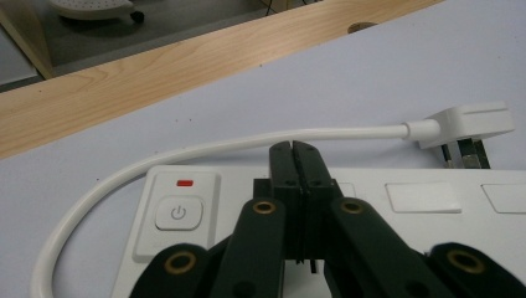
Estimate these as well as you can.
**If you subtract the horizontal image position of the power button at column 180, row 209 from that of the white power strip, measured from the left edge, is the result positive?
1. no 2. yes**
2

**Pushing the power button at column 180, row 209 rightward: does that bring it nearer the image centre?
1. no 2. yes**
2

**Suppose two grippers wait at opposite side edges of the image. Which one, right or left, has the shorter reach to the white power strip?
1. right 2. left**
1

